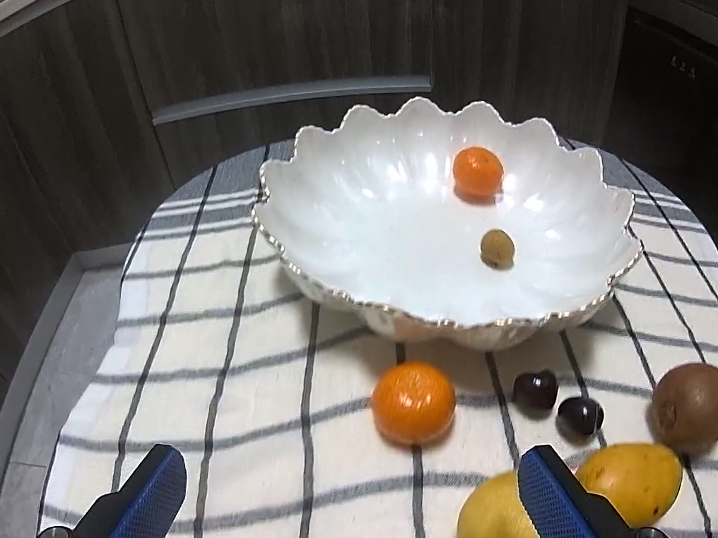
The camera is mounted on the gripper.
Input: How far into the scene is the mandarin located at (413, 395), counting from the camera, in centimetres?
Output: 22.5 centimetres
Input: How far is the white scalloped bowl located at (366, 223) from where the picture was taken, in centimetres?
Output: 36.3 centimetres
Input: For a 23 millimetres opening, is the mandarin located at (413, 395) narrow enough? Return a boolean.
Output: False
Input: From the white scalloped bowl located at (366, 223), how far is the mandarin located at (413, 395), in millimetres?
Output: 187 millimetres
